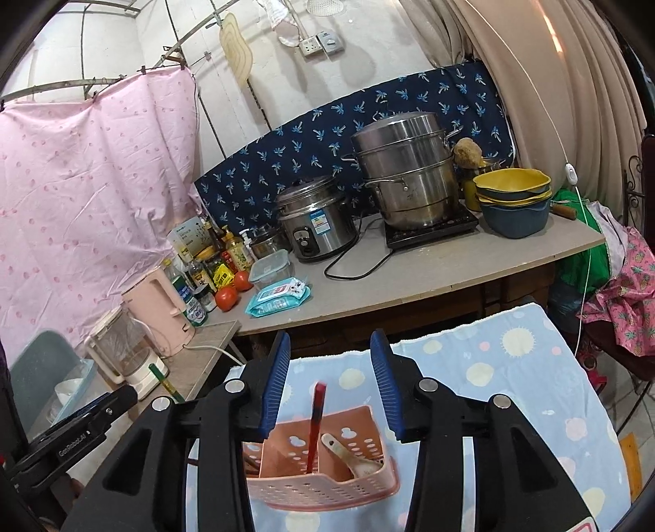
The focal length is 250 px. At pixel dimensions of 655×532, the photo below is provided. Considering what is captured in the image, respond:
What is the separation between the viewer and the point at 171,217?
3.281 feet

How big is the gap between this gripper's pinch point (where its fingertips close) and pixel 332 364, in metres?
0.368

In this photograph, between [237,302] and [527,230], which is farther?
[237,302]

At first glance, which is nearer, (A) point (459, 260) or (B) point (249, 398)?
(B) point (249, 398)

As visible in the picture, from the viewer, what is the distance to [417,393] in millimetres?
72

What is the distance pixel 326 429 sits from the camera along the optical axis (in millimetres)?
228

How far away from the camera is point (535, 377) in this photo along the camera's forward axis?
263mm

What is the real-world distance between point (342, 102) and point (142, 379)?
3.814 ft

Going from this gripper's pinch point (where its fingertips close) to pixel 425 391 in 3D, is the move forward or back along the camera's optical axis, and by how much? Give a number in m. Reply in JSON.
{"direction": "back", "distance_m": 0.058}

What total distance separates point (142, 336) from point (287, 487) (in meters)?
0.643

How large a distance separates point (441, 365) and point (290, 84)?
1208 mm

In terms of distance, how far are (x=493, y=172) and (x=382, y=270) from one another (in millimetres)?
470

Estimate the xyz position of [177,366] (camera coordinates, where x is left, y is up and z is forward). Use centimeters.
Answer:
(41.9, -25.2, 57.7)

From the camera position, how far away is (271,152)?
98.5 centimetres

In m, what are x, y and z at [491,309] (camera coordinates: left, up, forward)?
(-0.501, -0.107, 0.663)

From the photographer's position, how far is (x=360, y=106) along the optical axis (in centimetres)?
83.1

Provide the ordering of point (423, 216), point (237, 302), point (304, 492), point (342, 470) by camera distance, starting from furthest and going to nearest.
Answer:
point (237, 302) > point (423, 216) > point (342, 470) > point (304, 492)

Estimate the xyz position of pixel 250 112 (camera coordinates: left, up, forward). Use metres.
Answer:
(0.380, 0.782, 1.000)

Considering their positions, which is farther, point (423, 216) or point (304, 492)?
point (423, 216)

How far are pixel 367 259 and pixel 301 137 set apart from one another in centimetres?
59.3

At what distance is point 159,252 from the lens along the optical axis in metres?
0.901

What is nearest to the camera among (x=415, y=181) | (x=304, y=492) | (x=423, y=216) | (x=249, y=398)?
(x=249, y=398)

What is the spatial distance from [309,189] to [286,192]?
8.9cm

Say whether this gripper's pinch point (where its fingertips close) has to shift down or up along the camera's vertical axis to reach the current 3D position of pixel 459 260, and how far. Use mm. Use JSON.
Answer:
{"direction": "up", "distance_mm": 72}

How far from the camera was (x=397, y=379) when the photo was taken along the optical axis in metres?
0.081

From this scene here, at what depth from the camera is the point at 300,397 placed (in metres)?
0.418

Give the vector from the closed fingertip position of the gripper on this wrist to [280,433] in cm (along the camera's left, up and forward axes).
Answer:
(5.4, -13.6, 10.5)
